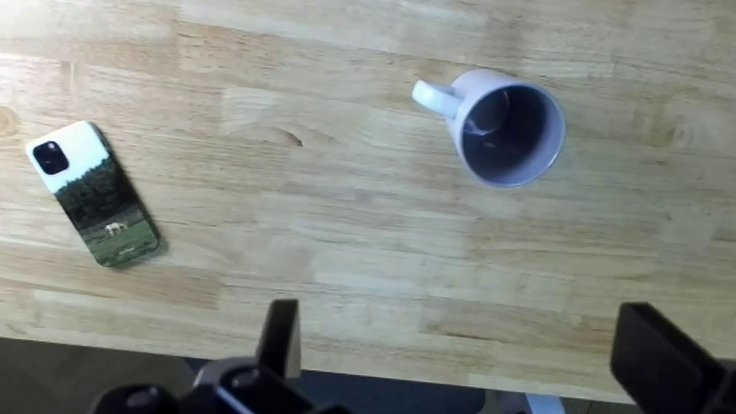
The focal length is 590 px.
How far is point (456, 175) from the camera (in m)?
0.613
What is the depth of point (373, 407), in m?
1.145
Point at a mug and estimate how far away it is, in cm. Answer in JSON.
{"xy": [467, 90], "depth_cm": 49.6}
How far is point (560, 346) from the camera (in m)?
0.709
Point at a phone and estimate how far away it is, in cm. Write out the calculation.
Position in the image: (95, 194)
Opposite edges: (57, 130), (137, 260)
Size in the image = √((137 − 57)² + (260 − 130)²) = 153 px
Real size ≈ 15.3 cm
Distance from the camera = focal length × real size / size in the image = 590 × 15.3 / 153 = 59.0 cm
